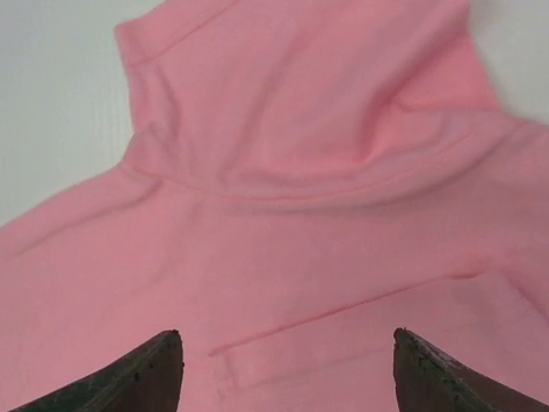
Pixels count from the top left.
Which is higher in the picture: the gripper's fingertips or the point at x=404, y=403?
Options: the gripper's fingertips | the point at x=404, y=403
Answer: the gripper's fingertips
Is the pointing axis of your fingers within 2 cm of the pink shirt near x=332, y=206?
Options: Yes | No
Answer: No
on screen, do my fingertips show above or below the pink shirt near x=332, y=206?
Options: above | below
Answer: below
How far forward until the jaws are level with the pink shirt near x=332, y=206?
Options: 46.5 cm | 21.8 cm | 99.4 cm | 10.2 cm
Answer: 10.2 cm
